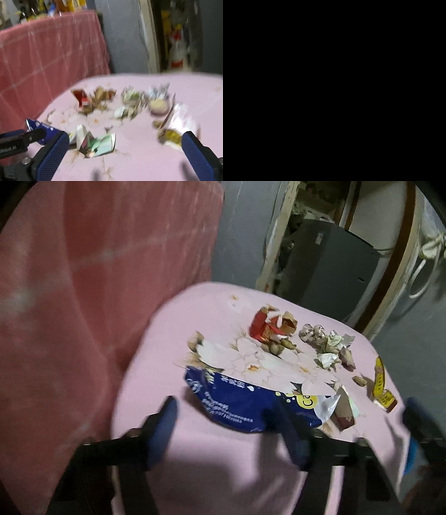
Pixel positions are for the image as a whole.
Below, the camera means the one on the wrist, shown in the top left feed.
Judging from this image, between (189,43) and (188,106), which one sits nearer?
(188,106)

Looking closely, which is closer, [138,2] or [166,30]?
[138,2]

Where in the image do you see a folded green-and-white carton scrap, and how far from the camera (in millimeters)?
(96, 142), 195 millimeters

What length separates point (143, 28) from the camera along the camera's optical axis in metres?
0.636

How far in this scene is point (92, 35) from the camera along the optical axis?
57.7 centimetres

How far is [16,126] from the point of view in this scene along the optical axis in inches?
11.00

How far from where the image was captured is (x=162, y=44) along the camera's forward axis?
141.5 cm

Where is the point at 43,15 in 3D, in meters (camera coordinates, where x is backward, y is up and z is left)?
(-0.546, 0.372, 0.347)

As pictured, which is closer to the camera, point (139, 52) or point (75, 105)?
point (75, 105)

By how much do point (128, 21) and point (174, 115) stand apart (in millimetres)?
616

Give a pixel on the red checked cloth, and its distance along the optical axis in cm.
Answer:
[36,64], 34.2 cm

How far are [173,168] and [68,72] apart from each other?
434 mm

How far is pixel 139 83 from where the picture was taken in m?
0.347

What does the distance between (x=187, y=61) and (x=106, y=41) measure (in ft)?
3.820

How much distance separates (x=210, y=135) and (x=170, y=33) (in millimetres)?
1528

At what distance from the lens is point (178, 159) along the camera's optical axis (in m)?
0.136

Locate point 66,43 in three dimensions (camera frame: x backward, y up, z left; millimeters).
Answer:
(-444, 166, 160)

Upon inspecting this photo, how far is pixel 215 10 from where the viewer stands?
64.3 centimetres

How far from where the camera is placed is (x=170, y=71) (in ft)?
4.946
